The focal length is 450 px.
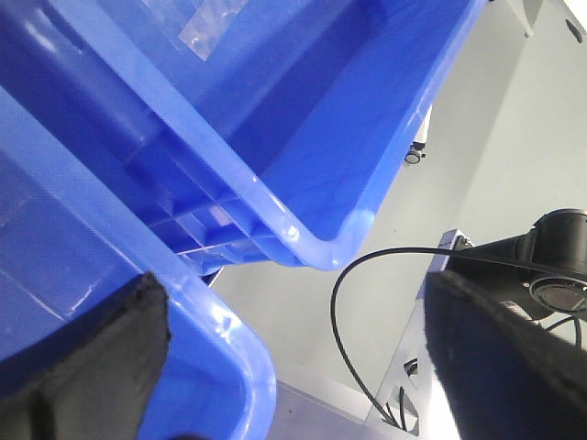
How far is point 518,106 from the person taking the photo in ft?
7.484

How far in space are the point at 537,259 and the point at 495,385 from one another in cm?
41.9

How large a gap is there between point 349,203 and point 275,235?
61 mm

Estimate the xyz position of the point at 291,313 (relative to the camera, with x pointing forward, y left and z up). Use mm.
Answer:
(1218, 8, -309)

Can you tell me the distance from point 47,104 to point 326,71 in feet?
1.077

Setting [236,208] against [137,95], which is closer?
[137,95]

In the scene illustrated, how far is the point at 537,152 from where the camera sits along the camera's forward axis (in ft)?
7.440

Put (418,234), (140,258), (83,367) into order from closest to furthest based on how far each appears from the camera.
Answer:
(83,367), (140,258), (418,234)

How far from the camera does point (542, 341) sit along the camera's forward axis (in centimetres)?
7.6

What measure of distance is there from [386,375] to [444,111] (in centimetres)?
155.8

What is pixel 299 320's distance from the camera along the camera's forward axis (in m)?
1.225

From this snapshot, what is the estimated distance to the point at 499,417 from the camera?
0.271ft

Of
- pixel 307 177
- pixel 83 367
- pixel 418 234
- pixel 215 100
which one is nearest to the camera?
pixel 83 367

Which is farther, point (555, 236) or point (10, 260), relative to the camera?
point (555, 236)

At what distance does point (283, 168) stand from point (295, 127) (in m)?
0.071

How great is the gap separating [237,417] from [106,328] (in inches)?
4.71

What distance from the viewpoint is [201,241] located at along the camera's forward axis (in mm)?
269

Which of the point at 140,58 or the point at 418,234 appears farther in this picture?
the point at 418,234

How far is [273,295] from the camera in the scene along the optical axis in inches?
47.38

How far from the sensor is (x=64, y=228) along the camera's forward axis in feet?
0.569

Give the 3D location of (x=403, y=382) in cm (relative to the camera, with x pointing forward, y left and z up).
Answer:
(57.4, -13.8, -23.2)

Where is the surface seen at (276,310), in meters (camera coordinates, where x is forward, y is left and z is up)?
(1.197, 0.047, -0.294)

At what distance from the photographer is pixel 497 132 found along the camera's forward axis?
6.953 ft
